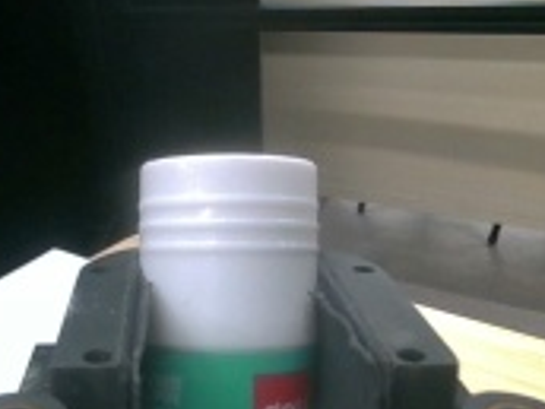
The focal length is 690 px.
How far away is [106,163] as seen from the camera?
137.3 centimetres

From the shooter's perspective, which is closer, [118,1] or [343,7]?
[343,7]

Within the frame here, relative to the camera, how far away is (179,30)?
1.292m

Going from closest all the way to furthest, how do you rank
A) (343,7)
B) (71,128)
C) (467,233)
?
(343,7), (71,128), (467,233)

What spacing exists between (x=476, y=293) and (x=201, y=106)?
847 millimetres

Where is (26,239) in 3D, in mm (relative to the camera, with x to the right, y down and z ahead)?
(-463, 64, 1248)

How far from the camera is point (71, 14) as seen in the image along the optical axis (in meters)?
1.291

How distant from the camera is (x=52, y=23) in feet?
4.152

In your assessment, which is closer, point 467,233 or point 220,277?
point 220,277

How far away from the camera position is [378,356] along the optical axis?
3.01 inches

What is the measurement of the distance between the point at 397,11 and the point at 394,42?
434 mm

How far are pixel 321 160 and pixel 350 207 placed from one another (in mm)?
536

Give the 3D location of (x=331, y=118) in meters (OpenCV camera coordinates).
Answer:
(0.128, -0.195, 1.663)

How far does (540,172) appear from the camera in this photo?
1.440 metres

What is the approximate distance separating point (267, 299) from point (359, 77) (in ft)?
5.019

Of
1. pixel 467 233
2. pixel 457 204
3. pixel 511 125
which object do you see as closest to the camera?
pixel 511 125

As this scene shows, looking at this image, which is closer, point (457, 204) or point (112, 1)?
point (112, 1)

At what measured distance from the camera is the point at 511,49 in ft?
4.550

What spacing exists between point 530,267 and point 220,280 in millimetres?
1835

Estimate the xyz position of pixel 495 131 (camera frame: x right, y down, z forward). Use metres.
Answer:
(0.432, -0.140, 1.462)

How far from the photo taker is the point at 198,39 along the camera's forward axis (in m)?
1.287

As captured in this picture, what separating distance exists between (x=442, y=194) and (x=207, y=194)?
1.533 metres

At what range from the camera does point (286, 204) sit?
0.094 meters
